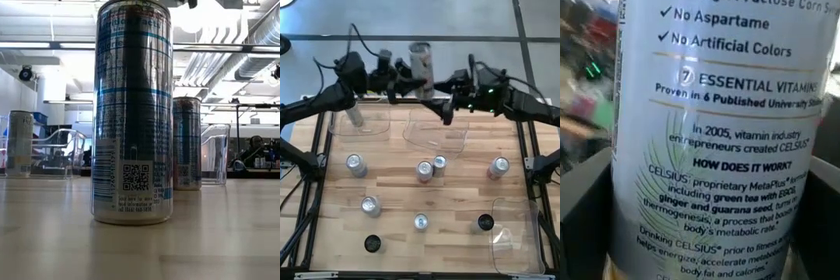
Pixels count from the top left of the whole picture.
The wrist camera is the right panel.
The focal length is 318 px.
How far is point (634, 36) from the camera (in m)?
0.068
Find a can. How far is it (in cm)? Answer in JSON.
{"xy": [726, 95], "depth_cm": 6.3}
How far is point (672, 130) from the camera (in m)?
0.066
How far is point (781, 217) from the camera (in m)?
0.074
